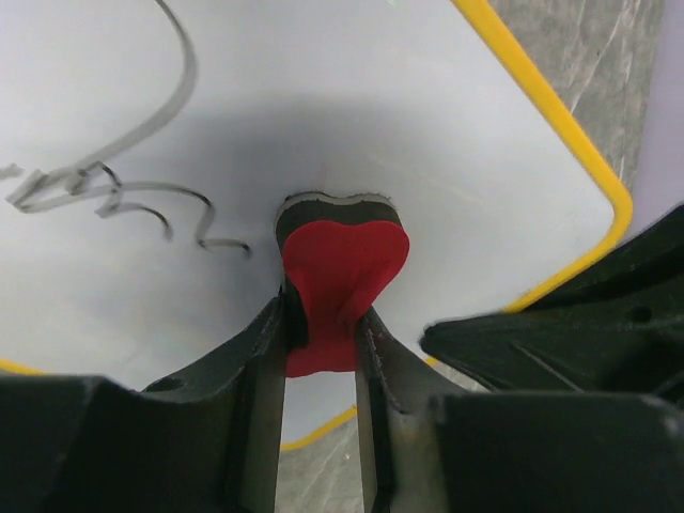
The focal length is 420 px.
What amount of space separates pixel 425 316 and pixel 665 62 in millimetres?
541

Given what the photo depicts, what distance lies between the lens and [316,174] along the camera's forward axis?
12.5 cm

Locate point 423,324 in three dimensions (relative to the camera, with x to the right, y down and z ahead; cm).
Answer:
(3.4, 2.7, 17.3)

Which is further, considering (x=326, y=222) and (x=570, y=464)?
(x=326, y=222)

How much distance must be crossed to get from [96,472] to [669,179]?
65.8 cm

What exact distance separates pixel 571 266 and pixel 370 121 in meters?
0.104

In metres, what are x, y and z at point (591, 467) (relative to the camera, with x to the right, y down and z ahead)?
(0.021, 0.017, 0.034)

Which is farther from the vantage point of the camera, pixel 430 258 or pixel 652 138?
pixel 652 138

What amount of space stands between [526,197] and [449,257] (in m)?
0.032

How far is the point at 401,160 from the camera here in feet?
0.404

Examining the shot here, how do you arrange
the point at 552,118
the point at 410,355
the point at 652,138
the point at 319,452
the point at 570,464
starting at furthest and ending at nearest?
the point at 652,138
the point at 319,452
the point at 552,118
the point at 410,355
the point at 570,464

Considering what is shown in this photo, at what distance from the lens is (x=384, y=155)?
0.401 ft

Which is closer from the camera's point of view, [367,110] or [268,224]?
[367,110]

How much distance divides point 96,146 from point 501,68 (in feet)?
0.361

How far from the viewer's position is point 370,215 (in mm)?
119

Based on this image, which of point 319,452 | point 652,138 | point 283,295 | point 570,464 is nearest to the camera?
point 570,464

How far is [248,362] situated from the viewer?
0.091m

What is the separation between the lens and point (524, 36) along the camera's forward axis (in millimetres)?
349

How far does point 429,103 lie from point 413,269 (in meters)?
0.062

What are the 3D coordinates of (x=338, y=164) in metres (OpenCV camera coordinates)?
(-0.001, -0.028, 0.124)

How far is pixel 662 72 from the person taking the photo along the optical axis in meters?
0.494

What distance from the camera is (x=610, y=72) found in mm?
430

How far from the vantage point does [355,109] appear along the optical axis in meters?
0.114
